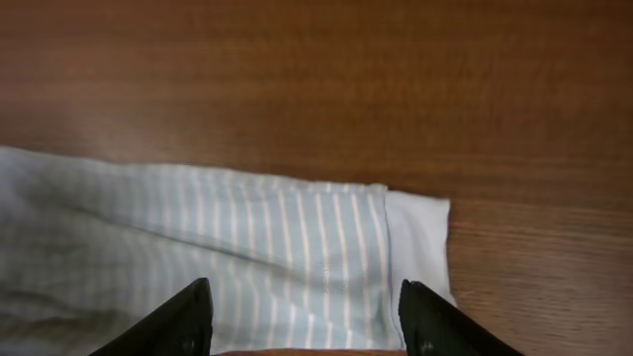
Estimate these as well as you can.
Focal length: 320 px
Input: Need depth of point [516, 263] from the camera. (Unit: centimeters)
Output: 16.1 centimeters, roughly.
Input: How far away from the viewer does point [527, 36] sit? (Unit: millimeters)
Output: Somewhere near 180 millimeters.
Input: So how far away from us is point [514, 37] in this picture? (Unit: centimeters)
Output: It's about 18.0 centimeters away.
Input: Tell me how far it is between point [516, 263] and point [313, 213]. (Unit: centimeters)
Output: Around 10.7 centimeters.
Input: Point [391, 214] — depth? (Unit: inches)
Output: About 6.7 inches.
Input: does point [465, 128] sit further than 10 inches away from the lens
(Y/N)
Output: N.
